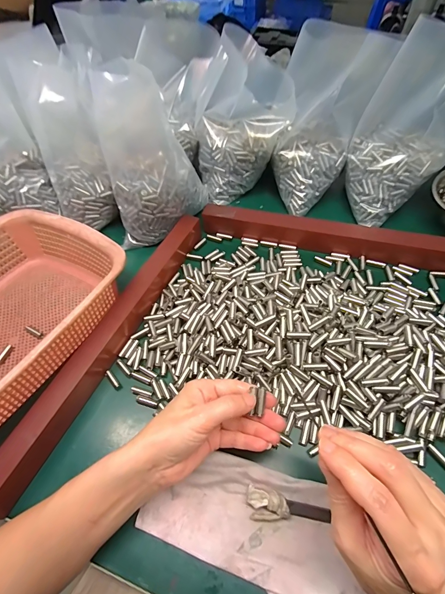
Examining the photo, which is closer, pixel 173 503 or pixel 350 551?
pixel 350 551

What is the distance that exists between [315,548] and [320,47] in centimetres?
52.1

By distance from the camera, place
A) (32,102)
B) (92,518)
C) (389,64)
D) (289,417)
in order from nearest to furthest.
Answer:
(92,518), (289,417), (389,64), (32,102)

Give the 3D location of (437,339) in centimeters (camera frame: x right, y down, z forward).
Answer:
(23.2, 4.7, 33.9)

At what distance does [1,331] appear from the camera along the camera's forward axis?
400 millimetres

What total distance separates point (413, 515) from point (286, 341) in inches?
7.42

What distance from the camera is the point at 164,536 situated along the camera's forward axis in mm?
264

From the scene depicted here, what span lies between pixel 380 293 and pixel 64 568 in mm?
420

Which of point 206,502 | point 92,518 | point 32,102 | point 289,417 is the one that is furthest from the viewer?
point 32,102

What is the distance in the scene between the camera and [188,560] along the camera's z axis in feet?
0.83

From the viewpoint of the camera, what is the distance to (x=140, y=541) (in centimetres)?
26.4

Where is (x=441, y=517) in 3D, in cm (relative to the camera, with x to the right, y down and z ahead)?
(11.8, 11.9, 16.7)

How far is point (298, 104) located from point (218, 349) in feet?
1.13

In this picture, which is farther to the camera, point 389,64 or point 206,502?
point 389,64

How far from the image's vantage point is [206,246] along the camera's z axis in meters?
0.47

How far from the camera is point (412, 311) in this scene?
1.221 feet

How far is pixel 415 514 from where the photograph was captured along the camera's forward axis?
16.5cm

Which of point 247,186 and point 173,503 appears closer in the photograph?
point 173,503

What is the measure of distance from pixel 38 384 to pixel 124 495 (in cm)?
16.3

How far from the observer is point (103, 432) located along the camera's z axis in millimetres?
323

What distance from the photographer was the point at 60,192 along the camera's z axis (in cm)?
46.4

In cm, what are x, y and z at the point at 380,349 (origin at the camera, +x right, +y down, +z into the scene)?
(16.2, 5.4, 32.1)

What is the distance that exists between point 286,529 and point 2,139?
589 millimetres
